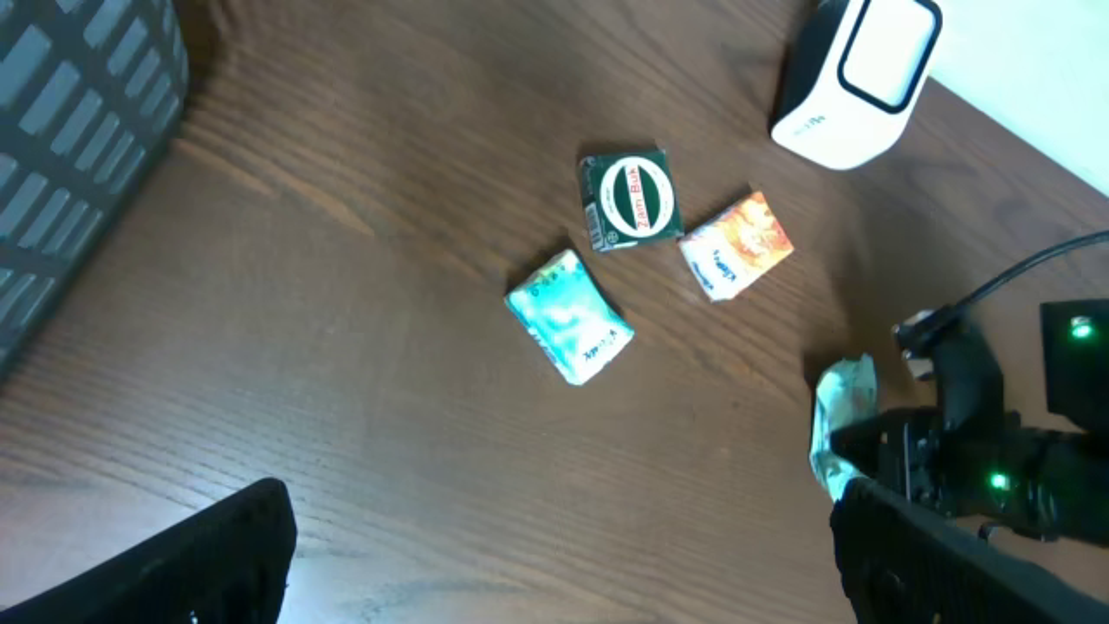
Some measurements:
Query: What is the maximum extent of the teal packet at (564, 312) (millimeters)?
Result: 76 millimeters
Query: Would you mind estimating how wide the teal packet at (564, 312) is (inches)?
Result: 2.0 inches
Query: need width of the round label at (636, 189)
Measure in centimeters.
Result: 5.5 centimeters
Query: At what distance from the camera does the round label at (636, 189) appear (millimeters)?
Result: 392 millimeters
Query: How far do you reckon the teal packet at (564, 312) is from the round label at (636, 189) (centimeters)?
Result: 10.5 centimeters
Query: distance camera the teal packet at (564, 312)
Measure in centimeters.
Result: 36.0 centimeters
